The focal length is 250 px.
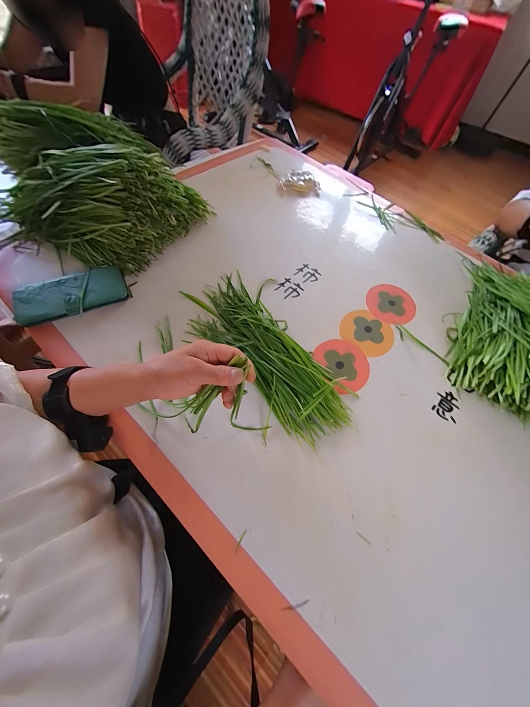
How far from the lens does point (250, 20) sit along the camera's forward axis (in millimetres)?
917

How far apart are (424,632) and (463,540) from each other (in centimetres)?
10.8

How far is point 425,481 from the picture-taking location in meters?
0.335

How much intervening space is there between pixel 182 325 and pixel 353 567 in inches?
15.86

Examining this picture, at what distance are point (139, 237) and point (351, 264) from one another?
1.350 ft

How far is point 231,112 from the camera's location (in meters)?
0.985

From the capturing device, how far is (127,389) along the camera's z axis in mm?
279

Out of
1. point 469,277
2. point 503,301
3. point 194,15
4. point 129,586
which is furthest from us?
point 194,15

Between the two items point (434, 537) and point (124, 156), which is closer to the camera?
point (434, 537)

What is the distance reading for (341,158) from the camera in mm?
2176

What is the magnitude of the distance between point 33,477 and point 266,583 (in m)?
0.261

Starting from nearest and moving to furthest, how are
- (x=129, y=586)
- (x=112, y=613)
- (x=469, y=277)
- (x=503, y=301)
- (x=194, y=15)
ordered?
(x=112, y=613) < (x=129, y=586) < (x=503, y=301) < (x=469, y=277) < (x=194, y=15)

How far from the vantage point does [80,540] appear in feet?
0.722

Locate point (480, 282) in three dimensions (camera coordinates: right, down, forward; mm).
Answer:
(454, -149, 521)

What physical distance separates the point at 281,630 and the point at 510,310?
1.958 ft

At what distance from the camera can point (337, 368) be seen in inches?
15.90

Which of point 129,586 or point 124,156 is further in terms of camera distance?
point 124,156

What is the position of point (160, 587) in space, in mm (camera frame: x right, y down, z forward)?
(-138, 310, 326)

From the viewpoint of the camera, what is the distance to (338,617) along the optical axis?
269 mm

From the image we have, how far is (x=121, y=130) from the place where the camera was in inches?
23.41

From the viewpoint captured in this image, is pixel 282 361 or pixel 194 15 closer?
pixel 282 361

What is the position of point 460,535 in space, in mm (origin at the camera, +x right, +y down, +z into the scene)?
(242, 225, 305)

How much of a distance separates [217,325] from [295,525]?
0.304 metres
